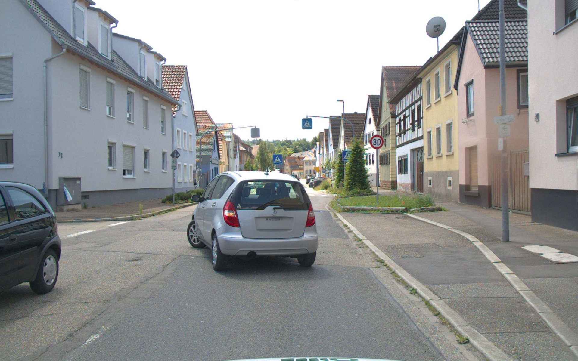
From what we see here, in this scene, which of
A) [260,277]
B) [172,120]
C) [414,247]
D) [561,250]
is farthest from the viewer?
[172,120]

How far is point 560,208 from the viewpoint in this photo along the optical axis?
38.5ft

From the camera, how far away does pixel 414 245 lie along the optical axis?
10.5 metres

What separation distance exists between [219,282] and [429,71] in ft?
78.4

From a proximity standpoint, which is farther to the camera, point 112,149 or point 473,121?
point 112,149

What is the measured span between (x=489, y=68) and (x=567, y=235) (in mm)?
9833

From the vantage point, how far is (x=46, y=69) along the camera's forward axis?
1942 centimetres

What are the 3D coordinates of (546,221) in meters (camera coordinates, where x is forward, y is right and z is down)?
(12.54, 6.51, 1.08)

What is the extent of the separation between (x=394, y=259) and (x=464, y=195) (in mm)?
13999

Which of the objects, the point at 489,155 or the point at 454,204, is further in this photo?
the point at 454,204

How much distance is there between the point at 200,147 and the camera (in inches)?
1721

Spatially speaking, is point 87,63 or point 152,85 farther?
point 152,85

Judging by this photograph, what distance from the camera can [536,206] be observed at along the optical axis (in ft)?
43.1

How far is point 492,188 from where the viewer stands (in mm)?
18245

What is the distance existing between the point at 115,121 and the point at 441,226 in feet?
60.0

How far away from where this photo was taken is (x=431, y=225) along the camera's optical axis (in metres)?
14.2

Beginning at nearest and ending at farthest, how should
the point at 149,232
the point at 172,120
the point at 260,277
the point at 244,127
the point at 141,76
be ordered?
the point at 260,277 → the point at 149,232 → the point at 141,76 → the point at 172,120 → the point at 244,127

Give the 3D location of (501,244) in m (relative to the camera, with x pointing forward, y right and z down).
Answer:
(9.64, 4.13, 1.27)

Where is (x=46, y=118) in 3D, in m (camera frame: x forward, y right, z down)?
(19.34, -9.83, -2.22)

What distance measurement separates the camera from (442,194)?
2606 cm

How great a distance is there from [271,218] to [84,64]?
17.9m

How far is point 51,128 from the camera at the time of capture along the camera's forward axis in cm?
1951

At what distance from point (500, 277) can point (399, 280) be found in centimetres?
145
